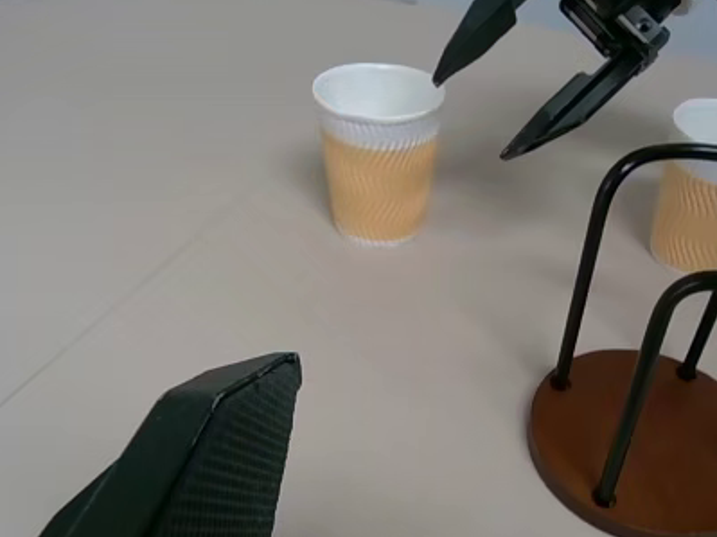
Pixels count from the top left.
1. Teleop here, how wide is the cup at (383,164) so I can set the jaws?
0.059 m.
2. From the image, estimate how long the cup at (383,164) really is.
0.098 m.
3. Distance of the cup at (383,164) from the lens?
0.366 m.
